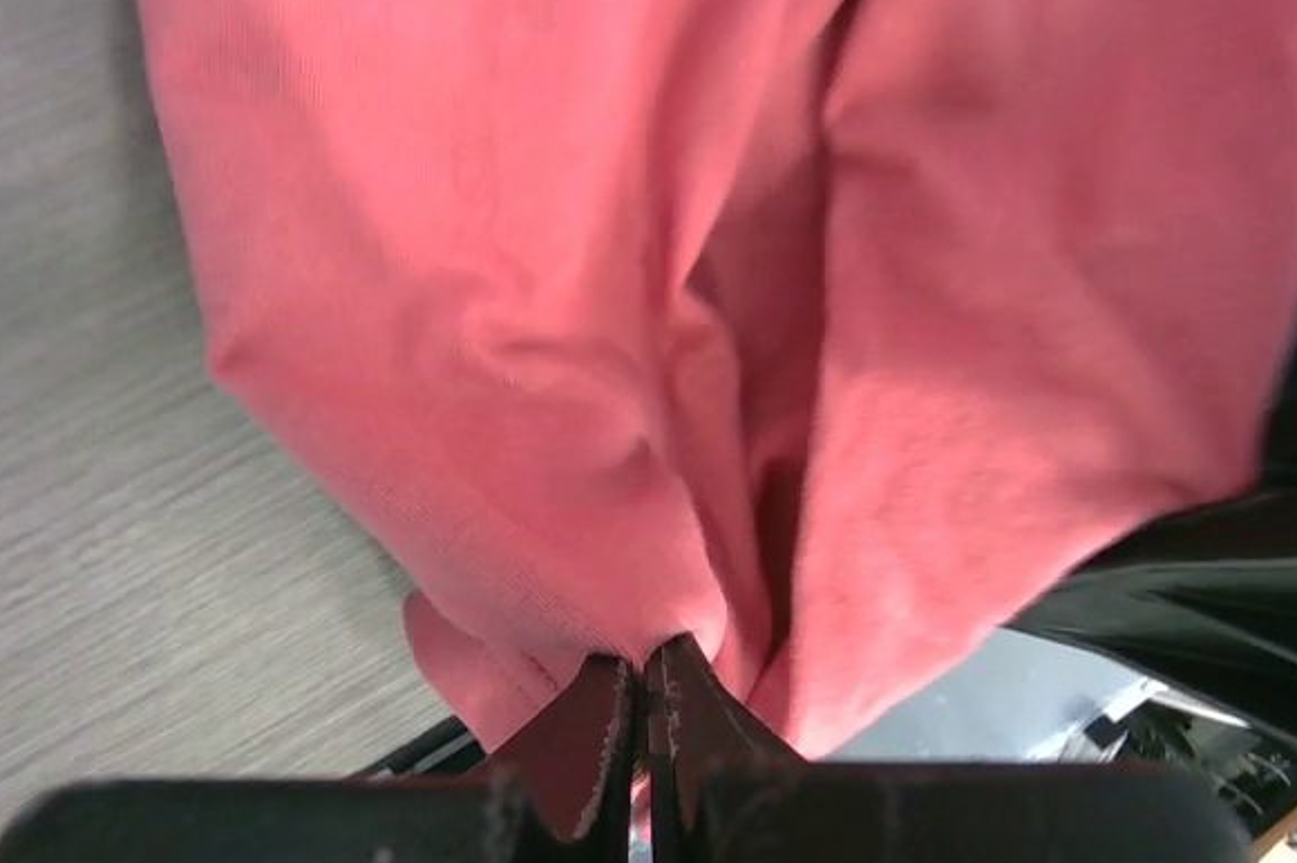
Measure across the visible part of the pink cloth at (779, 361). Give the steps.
True span: about 19.7 cm
Edges: (209, 361), (1280, 361)
Apparent span = 1280 - 209 = 1071 px
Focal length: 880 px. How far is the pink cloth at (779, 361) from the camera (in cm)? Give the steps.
Depth = focal length * true span / apparent span = 880 * 19.7 / 1071 = 16.2 cm
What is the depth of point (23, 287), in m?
0.14
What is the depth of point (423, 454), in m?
0.15
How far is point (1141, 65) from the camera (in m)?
0.18
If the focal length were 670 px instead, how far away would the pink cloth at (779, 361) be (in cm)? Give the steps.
Depth = focal length * true span / apparent span = 670 * 19.7 / 1071 = 12.3 cm
